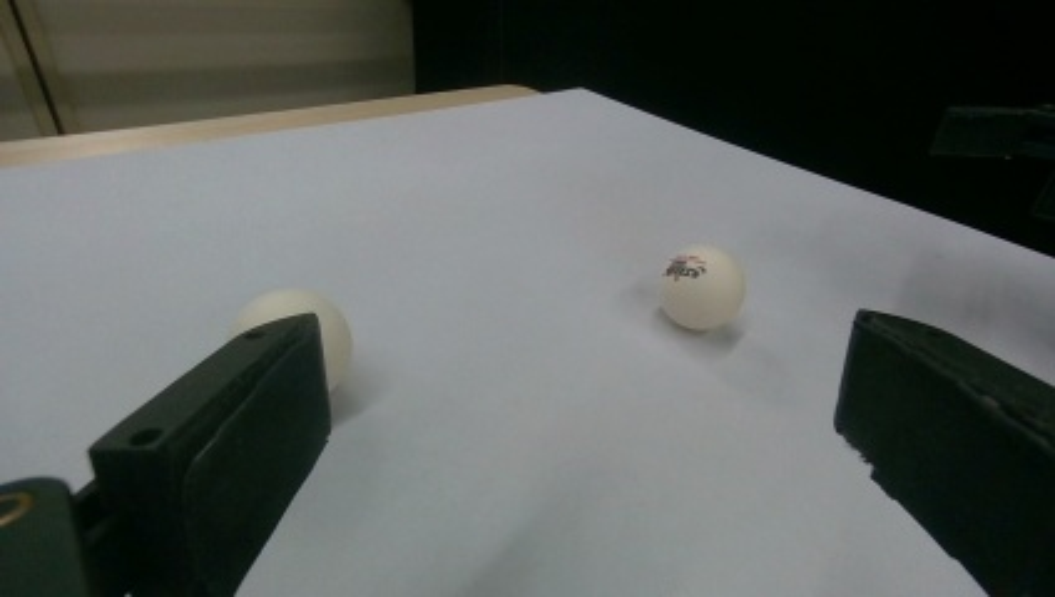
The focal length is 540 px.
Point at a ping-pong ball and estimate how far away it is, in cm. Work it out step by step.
Location: (705, 287)
Endpoints: (663, 287), (745, 287)
Span in pixels = 745 − 663 = 82 px
Actual span ≈ 3.7 cm
Distance from the camera = focal length × actual span / span in pixels = 540 × 3.7 / 82 = 24.4 cm
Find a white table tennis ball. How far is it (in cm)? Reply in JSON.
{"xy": [292, 299], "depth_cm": 18.1}
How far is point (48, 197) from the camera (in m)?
0.273
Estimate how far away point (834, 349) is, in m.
0.264
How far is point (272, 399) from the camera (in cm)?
7.1
